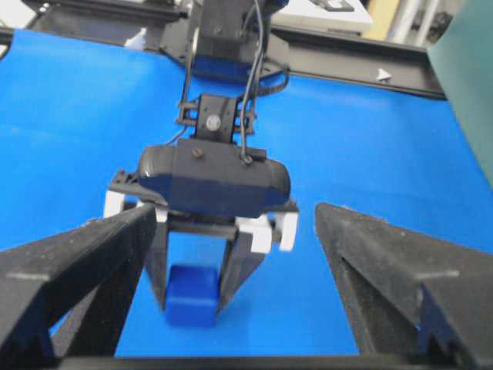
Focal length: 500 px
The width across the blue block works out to 3.9 cm.
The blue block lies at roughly 38.0 cm from the camera.
